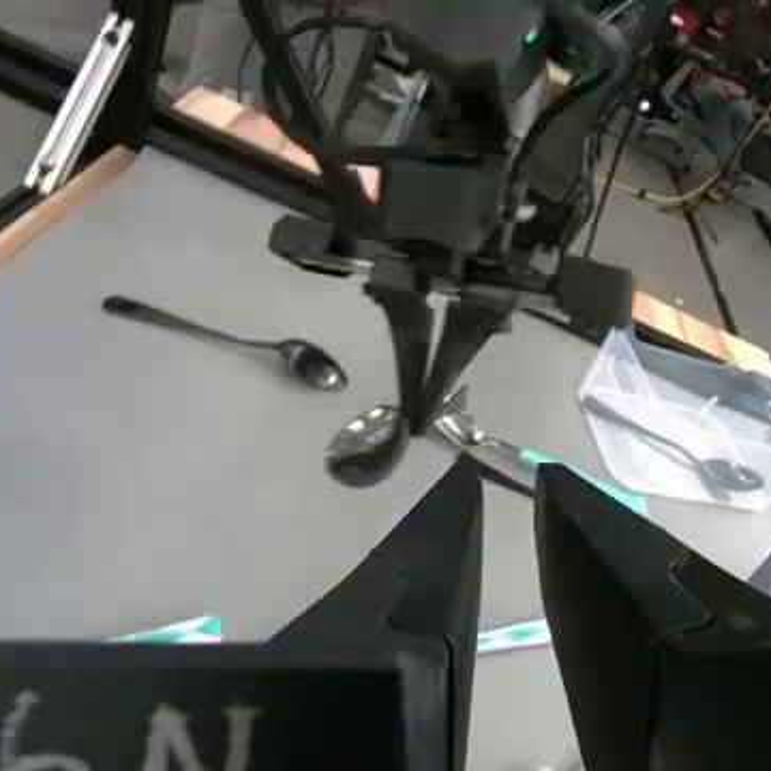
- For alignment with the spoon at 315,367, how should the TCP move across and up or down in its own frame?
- left by 11.3 cm, down by 11.2 cm
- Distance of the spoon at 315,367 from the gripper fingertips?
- 41.0 cm
